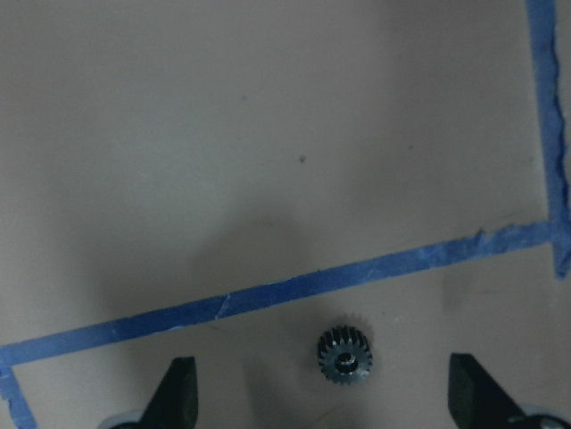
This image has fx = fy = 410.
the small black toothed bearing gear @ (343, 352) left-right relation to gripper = right
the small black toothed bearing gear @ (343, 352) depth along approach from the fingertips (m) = 0.010
